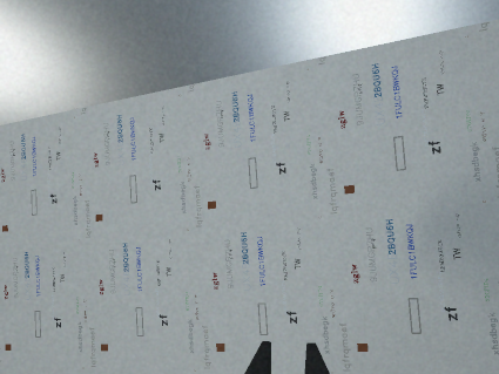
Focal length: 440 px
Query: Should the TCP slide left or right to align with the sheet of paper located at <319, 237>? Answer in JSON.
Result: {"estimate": "right"}
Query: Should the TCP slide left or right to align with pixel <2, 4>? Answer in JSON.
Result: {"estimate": "left"}
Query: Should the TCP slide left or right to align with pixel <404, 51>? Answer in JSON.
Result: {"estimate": "right"}
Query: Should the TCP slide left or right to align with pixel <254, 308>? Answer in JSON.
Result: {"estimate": "left"}
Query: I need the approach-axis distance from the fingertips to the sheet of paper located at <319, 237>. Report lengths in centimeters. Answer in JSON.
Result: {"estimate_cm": 6}
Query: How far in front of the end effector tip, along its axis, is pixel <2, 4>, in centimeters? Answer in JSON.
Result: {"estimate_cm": 18}
